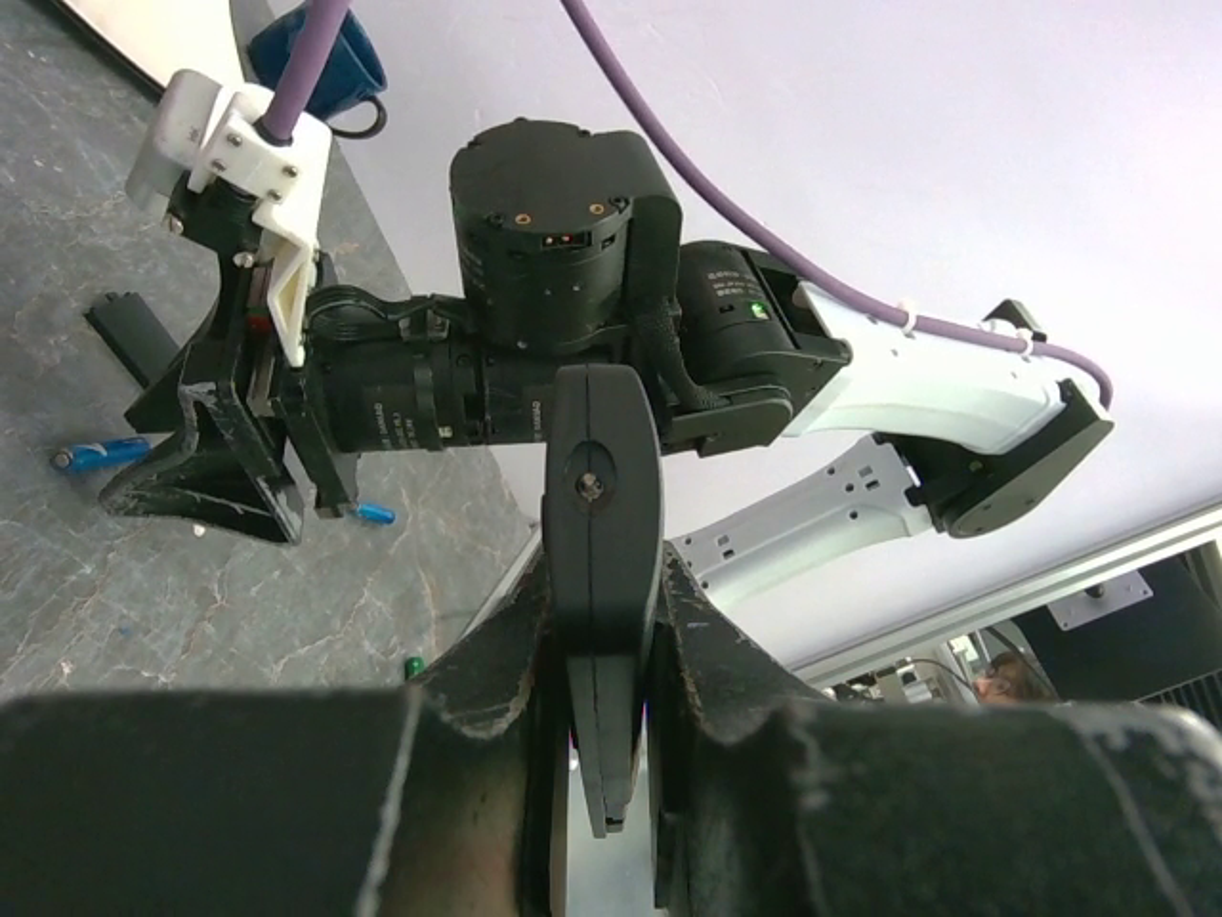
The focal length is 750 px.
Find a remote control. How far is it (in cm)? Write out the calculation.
Location: (602, 516)
Opposite edges: (548, 599), (655, 599)
Size in pixels = 655 - 548 = 107 px
Physical size ~ 1.2 cm
Depth = focal length * physical size / size in pixels = 750 * 1.2 / 107 = 8.4 cm
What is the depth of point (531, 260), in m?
0.220
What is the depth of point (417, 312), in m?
0.276
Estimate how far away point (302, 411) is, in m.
0.250
